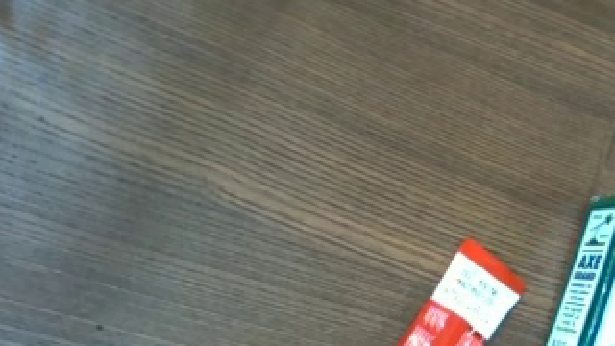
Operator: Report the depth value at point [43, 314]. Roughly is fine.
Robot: I'd say 10 inches.
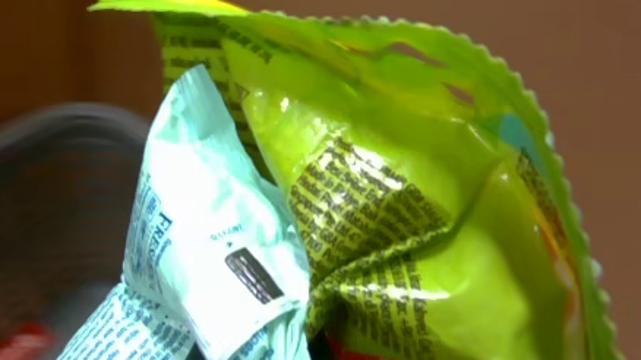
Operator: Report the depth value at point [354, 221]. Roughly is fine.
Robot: I'd say 4 inches.
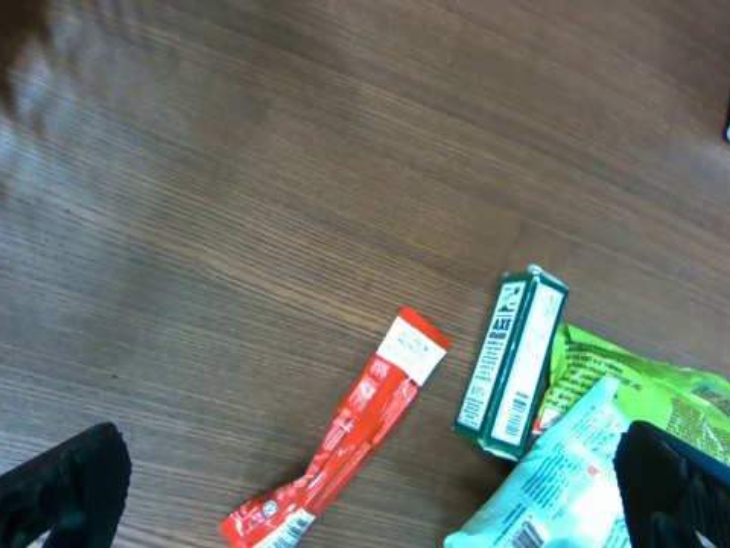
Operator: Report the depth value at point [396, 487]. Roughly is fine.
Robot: I'd say 10 inches.
